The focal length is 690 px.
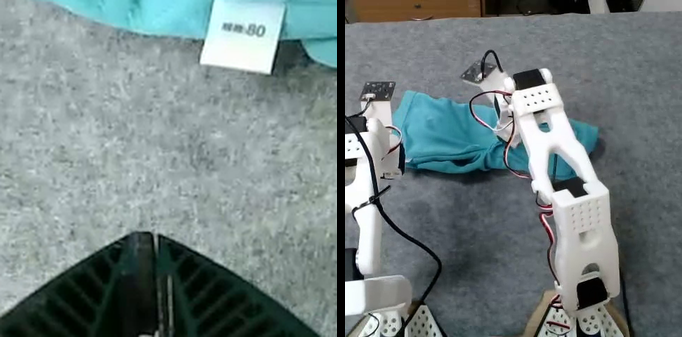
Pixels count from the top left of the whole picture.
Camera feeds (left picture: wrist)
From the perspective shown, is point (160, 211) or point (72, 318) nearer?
point (72, 318)

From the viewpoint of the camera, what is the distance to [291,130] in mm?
167

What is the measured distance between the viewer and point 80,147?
0.171 metres

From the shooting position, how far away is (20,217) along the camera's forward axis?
0.585ft

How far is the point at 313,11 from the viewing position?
139mm

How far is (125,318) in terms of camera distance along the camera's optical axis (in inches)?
4.77

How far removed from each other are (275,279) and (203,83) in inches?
2.20

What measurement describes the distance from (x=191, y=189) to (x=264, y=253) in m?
0.026

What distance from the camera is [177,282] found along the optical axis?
11.7 cm

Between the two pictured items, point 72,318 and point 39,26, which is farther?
point 39,26

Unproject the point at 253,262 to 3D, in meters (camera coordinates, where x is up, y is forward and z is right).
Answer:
(-0.024, 0.180, 0.022)

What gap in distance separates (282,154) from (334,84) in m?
0.021

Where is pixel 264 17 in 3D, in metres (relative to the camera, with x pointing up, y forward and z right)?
(0.030, 0.137, 0.019)

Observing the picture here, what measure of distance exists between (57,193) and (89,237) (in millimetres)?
14

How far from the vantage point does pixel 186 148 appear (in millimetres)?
170

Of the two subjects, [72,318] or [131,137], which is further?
[131,137]

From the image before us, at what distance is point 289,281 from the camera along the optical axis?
182 mm
